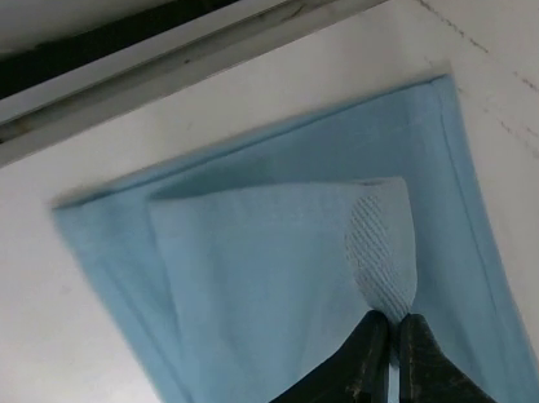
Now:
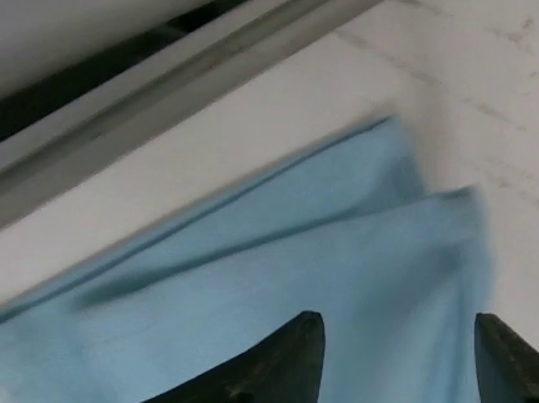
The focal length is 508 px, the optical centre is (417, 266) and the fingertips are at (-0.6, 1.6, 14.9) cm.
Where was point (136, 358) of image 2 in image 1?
[191, 255]
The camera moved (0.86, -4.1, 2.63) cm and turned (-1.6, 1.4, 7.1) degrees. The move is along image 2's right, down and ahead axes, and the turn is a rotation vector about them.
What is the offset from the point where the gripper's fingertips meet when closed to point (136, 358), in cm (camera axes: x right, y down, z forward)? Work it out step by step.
Same point in image 1: (191, 255)
Lens distortion: small
Corrected for the turn = (191, 255) rotated by (1.6, -1.4, -7.1) degrees = (175, 270)
Disparity in y = 270 − 358 = -88 px
Pixels from centre = 270 − 266 = 4 px
Depth = (focal length × move down − pixels from centre × move ahead) / disparity = (508 × (-4.1) − 4 × 2.63) / (-88) = (-2082.8 − 10.52) / (-88) = -2093.32 / (-88) = 23.8 cm
Right of the camera ≈ -13.3 cm
Down from the camera ≈ 4.4 cm
From the fingertips = (right, down, depth) − fingertips = (-13.3, 4.4, 23.8) − (-0.6, 1.6, 14.9) = (-12.7, 2.8, 8.9) cm
If I closed now, would that point be between the fingertips? no
